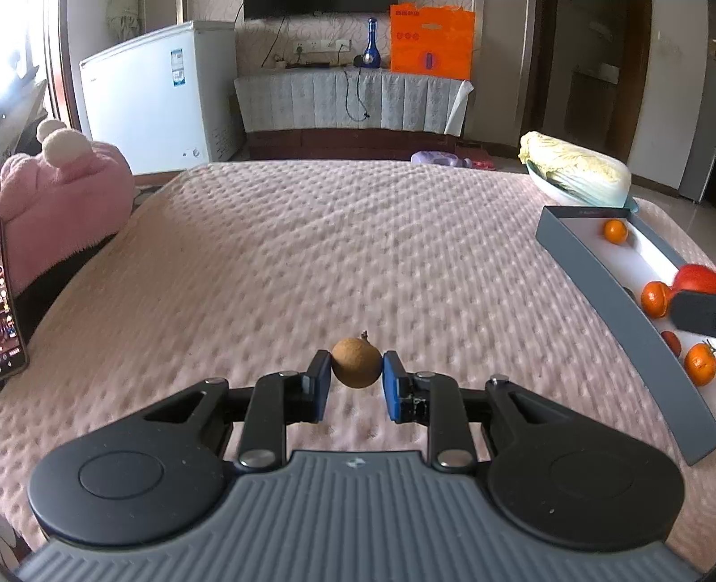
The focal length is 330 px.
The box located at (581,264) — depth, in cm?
In this image, the depth of the box located at (581,264) is roughly 27.0 centimetres.
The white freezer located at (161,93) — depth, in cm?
In this image, the depth of the white freezer located at (161,93) is roughly 128.3 centimetres.
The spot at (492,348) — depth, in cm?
In this image, the depth of the spot at (492,348) is roughly 23.0 centimetres.
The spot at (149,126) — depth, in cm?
In this image, the depth of the spot at (149,126) is roughly 139.5 centimetres.
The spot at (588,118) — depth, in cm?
In this image, the depth of the spot at (588,118) is roughly 230.4 centimetres.
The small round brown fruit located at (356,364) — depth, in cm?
In this image, the depth of the small round brown fruit located at (356,364) is roughly 14.4 centimetres.
